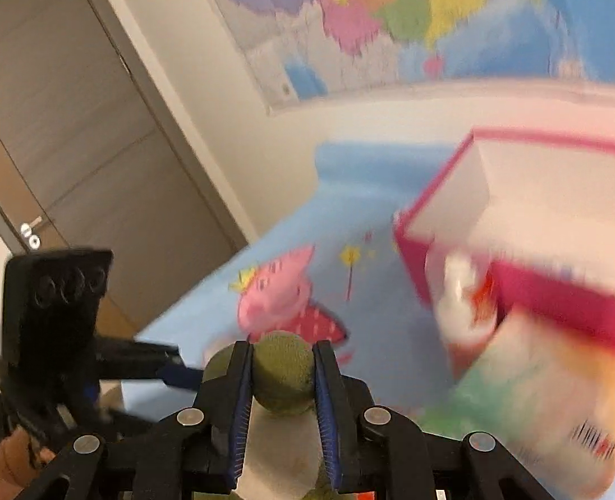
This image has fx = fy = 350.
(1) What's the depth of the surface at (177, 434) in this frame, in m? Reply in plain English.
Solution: The range from the camera to the surface at (177, 434) is 0.067m.
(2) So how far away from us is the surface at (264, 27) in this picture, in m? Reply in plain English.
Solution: The surface at (264, 27) has a depth from the camera of 0.582m.
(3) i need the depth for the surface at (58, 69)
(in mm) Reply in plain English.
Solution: From where the picture was taken, the surface at (58, 69) is about 992mm away.
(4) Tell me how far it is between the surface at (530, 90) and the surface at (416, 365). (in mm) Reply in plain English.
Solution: Straight-line distance, the surface at (530, 90) to the surface at (416, 365): 318mm.
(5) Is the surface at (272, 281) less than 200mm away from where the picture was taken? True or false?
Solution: false
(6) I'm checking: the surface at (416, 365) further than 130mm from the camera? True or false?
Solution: true
